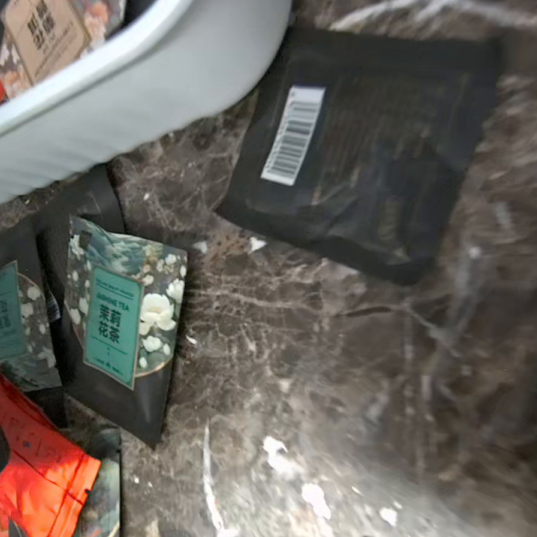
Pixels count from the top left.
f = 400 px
Operator: Is the bag at (363, 135) narrow enough for gripper fingers that max out at 0.2 m?
1: Yes 2: No
Robot: 1
Operator: Does the bag at (363, 135) have to move left or right to be centred horizontally in the picture?
1: left 2: right
Robot: 1
Operator: To move the bag at (363, 135) onto the spot where the barcode at (303, 105) is, which way and how far in camera left/right, up/down and forward/back?
1: 0.02 m right, 0.02 m up and 0.01 m forward 2: 0.02 m left, 0.02 m up and 0.01 m forward
Robot: 2
